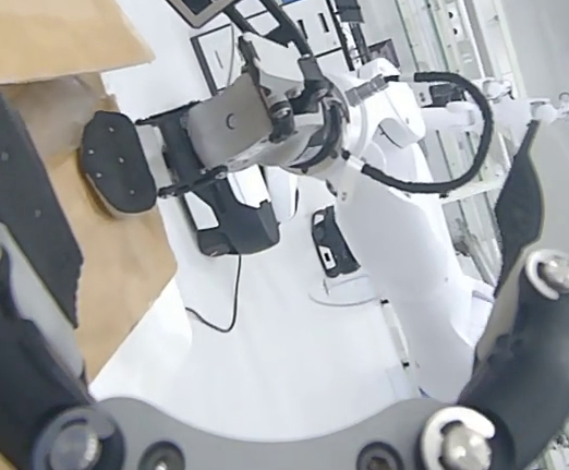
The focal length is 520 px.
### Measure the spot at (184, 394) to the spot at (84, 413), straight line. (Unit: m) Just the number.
2.17

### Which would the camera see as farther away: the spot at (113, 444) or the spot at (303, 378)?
spot at (303, 378)

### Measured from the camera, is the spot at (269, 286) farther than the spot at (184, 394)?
yes

